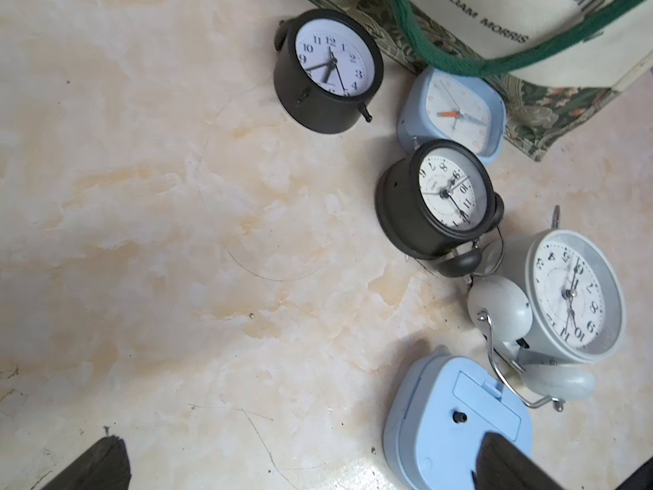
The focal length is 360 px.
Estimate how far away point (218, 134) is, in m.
0.285
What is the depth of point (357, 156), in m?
0.323
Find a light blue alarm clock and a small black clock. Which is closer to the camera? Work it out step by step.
Light blue alarm clock: pixel (452, 108), depth ≈ 33.8 cm
Small black clock: pixel (330, 58), depth ≈ 29.9 cm
Compare the depths: 29.9 < 33.8
Closer to the camera: small black clock
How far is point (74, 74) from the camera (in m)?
0.261
